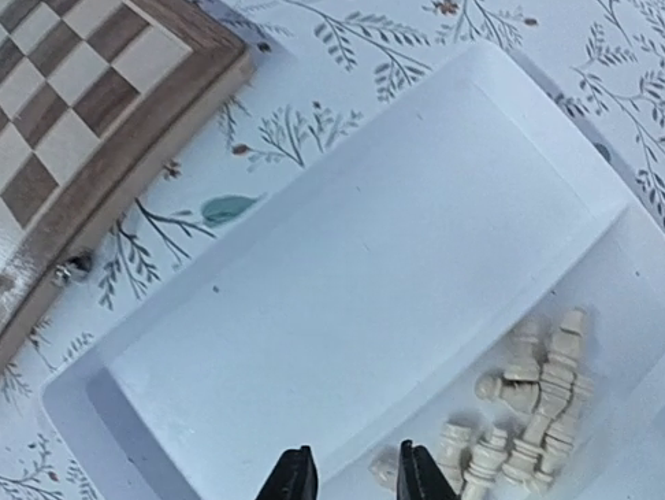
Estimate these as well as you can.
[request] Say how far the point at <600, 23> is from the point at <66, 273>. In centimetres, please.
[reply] Around 33.3 cm.
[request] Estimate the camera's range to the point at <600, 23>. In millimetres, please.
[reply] Maybe 230 mm.
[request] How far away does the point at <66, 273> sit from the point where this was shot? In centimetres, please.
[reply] Maybe 20.6 cm.
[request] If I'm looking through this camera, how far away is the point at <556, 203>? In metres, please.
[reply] I'd estimate 0.212 m.
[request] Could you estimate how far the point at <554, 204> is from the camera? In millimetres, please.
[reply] 212 mm from the camera.
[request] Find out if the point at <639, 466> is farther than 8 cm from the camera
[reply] Yes.
